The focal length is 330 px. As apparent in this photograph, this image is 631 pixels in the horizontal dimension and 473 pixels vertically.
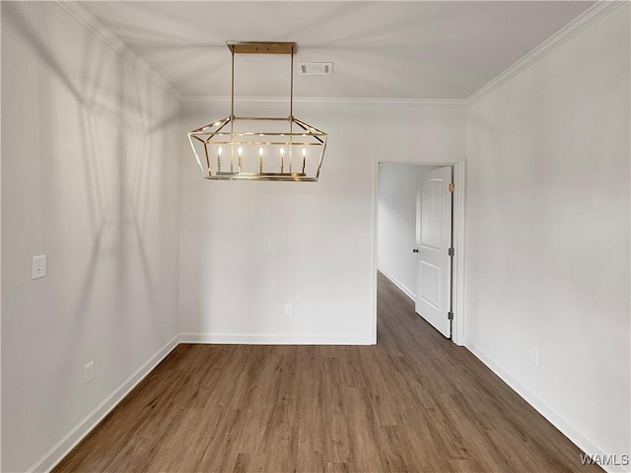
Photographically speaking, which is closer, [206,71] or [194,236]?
[206,71]

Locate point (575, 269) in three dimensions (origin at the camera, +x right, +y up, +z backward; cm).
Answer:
(170, -22, -219)

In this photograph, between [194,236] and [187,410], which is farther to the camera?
[194,236]

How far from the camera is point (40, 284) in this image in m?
1.81

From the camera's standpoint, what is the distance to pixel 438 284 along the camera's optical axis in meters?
4.12

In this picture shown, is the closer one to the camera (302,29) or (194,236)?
(302,29)

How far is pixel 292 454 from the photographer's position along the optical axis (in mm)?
2023

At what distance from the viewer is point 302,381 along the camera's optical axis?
2916 mm

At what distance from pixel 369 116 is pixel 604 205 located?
7.68ft

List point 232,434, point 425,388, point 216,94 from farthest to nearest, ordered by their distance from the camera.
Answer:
1. point 216,94
2. point 425,388
3. point 232,434

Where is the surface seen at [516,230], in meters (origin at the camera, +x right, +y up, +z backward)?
(1.69, 0.05, -2.82)

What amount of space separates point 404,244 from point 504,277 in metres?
3.39

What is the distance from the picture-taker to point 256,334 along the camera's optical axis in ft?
12.3

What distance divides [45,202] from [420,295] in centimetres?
432

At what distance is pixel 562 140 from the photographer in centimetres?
231

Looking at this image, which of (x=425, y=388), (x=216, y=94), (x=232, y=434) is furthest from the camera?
(x=216, y=94)

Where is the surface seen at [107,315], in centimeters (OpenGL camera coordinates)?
(-150, -57, -242)

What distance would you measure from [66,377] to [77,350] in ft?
0.54

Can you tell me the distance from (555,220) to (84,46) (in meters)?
3.37

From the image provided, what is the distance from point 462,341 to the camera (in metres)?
3.74

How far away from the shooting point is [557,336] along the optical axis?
234cm

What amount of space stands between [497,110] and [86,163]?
11.1ft

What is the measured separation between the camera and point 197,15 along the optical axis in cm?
214
